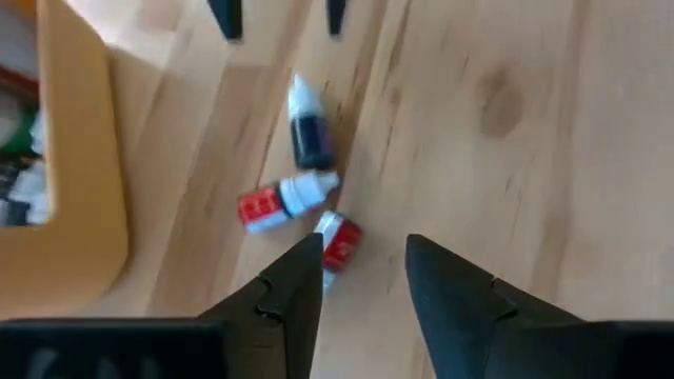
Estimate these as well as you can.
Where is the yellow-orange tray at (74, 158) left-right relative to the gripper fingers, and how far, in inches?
5.4 inches left.

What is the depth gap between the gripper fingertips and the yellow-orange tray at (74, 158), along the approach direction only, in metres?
About 0.059 metres.

